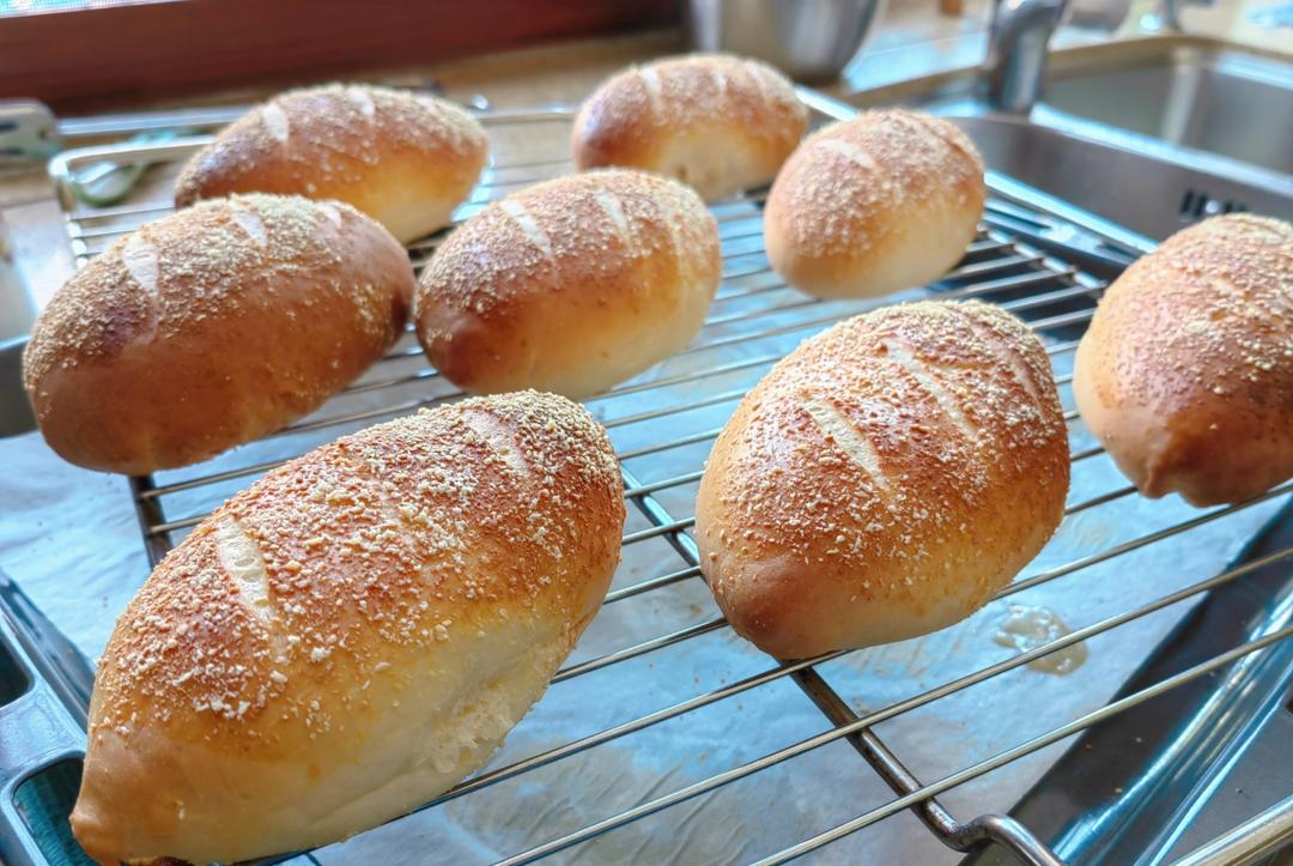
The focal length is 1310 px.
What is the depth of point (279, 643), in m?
0.282
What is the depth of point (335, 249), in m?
0.405
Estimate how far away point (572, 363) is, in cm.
40.2
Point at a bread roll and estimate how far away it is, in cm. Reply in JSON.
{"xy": [213, 332], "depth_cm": 37.5}
